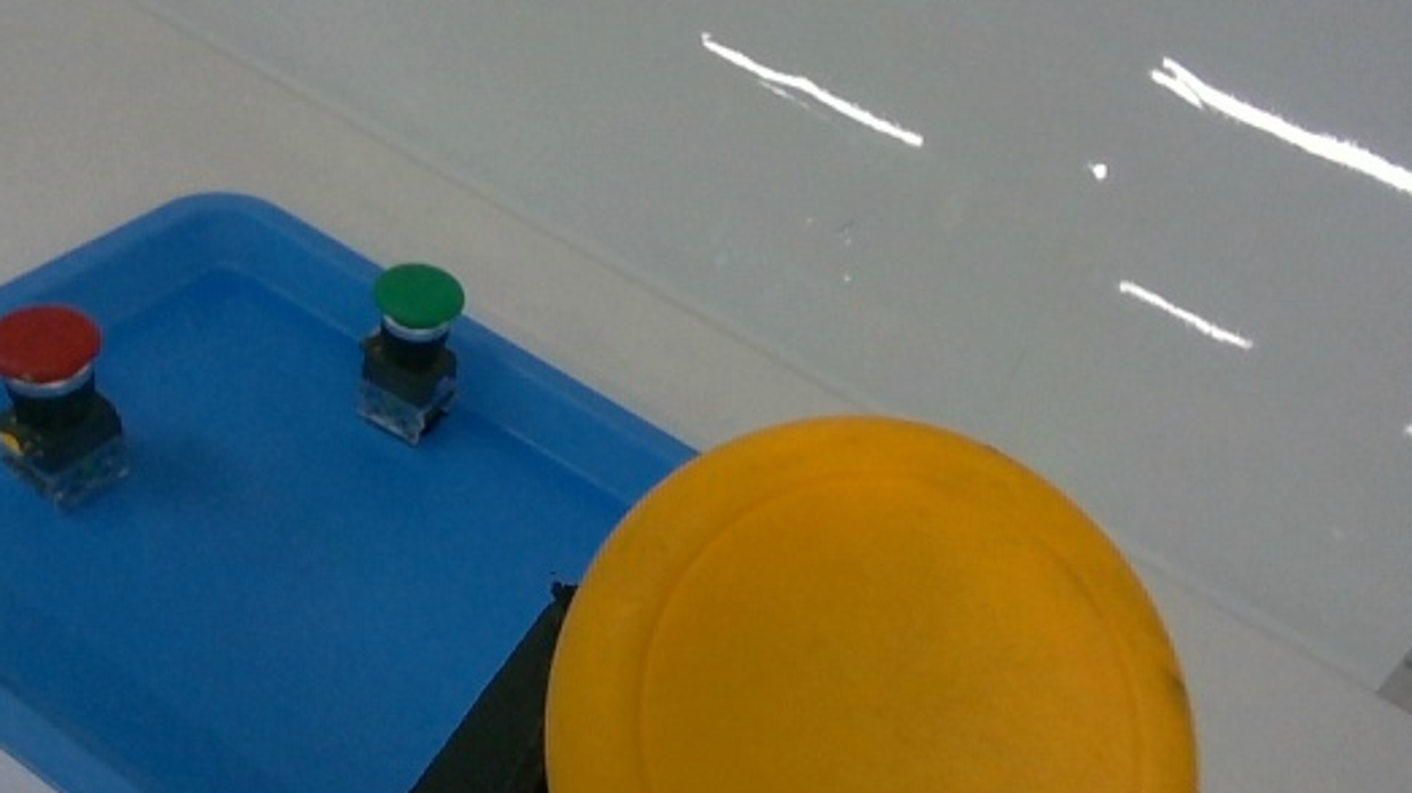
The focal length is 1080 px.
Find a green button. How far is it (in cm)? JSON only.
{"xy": [419, 295], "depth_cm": 44.4}
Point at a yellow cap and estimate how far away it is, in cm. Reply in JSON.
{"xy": [876, 753], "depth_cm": 6.4}
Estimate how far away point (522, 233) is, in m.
0.63
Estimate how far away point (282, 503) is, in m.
0.44
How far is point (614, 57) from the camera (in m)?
0.61
